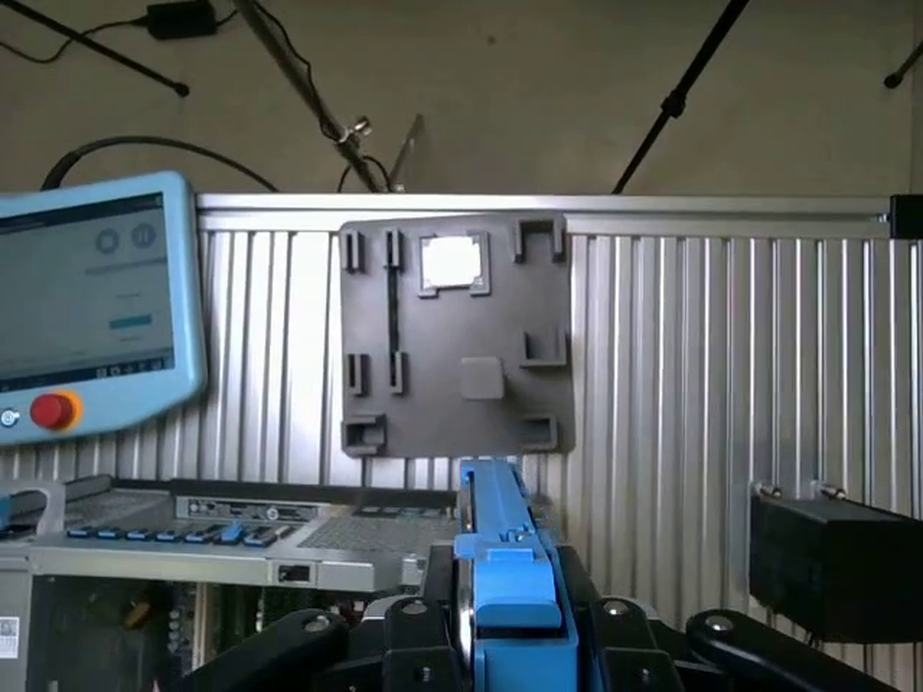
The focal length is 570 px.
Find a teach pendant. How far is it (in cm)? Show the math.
Pixel: (87, 296)
Edges: (88, 184), (105, 431)
Apparent size = sqrt((105 - 88)^2 + (431 - 184)^2) = 248 px
Real size ≈ 22.6 cm
Distance from the camera = focal length * real size / apparent size = 570 * 22.6 / 248 = 51.9 cm
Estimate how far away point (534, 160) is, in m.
1.382
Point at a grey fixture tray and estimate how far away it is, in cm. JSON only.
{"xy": [455, 339], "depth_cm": 51.2}
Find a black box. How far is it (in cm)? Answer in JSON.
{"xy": [829, 564], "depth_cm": 39.1}
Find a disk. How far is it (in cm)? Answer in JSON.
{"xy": [505, 570], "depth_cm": 10.4}
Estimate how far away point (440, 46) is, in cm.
141.3
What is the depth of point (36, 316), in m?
0.510
